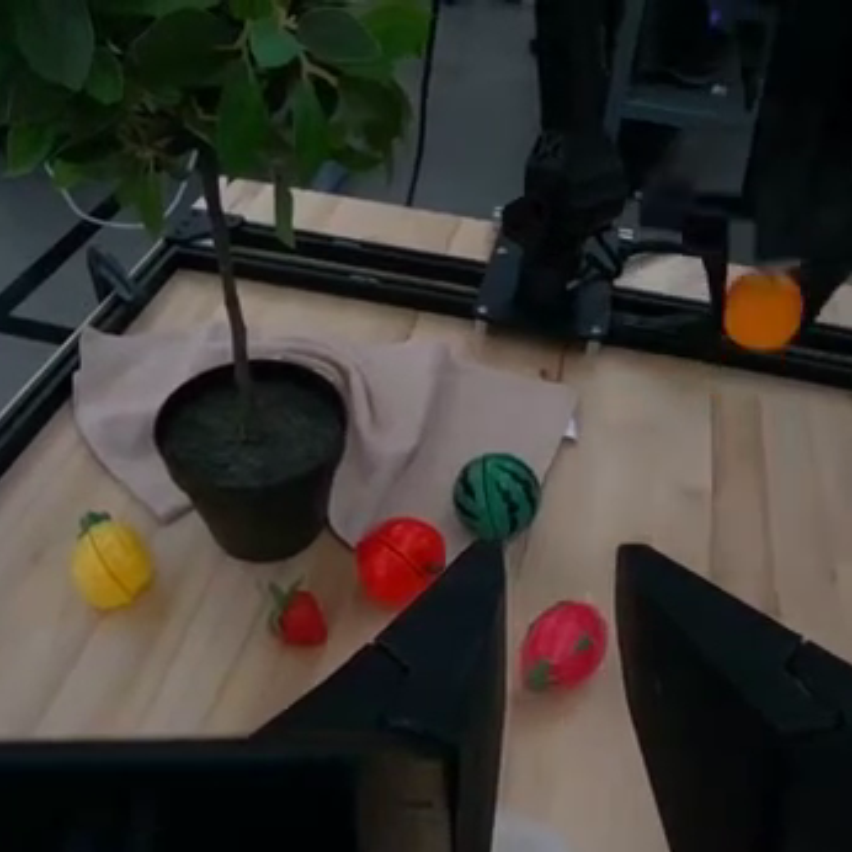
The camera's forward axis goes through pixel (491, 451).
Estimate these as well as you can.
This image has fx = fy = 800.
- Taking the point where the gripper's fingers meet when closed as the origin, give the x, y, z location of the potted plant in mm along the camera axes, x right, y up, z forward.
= (-137, 148, 173)
